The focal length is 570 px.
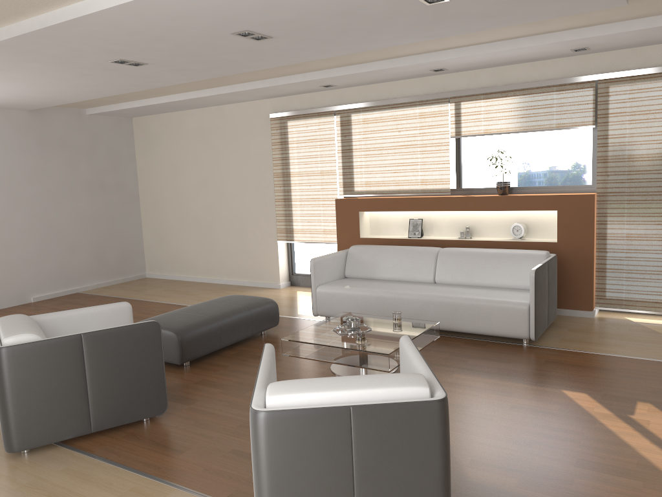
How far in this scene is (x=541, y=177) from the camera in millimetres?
6014

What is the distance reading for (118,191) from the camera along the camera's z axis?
28.6ft

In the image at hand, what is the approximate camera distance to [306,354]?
420 cm

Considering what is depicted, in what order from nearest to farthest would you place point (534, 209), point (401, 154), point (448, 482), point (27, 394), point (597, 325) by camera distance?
point (448, 482) < point (27, 394) < point (597, 325) < point (534, 209) < point (401, 154)

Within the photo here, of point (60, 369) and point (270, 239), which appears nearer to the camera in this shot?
point (60, 369)

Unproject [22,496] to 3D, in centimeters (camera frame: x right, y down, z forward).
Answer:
(-153, 123, 283)

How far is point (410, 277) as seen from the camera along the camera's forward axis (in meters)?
5.88

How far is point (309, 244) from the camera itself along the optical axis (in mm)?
7718

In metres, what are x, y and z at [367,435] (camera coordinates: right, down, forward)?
(0.14, 0.69, 2.13)

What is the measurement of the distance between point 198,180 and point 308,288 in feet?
7.62

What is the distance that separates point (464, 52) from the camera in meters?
5.22

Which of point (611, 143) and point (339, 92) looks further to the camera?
point (339, 92)

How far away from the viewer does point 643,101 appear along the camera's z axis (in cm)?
520

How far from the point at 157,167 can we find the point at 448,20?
19.5 ft

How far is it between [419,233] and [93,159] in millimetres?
4940

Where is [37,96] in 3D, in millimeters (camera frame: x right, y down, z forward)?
(-3274, -1689, 6389)

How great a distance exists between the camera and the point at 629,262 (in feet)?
17.8

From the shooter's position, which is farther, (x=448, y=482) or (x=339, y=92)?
(x=339, y=92)

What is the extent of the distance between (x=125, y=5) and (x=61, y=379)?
216 centimetres

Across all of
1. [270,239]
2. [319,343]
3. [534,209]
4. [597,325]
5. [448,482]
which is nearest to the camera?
[448,482]

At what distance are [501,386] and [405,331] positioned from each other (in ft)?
2.63

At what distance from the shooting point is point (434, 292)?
5.26 metres

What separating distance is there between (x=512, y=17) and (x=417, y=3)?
84 centimetres
